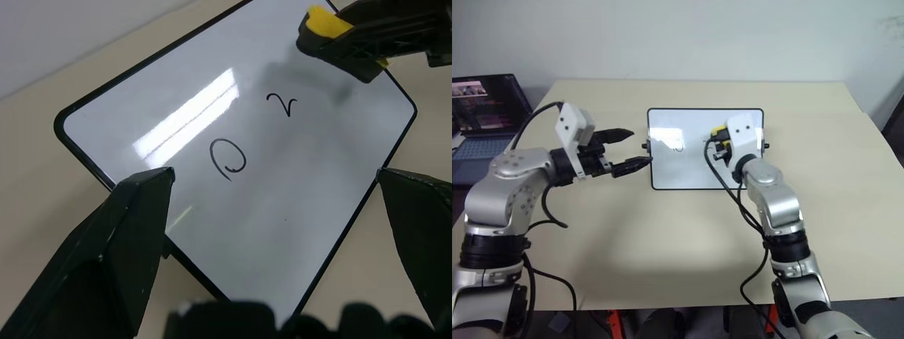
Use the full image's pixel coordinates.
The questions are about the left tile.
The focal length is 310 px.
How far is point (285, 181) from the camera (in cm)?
23.6
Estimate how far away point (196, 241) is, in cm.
19.7
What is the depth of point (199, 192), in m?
0.206
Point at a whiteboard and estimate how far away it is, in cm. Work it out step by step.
Location: (236, 142)
Edges: (171, 44), (345, 233)
Apparent span = sqrt((345 - 171)^2 + (233 - 44)^2) = 257 px
True span ≈ 19.7 cm
Distance = focal length * true span / apparent span = 310 * 19.7 / 257 = 23.8 cm
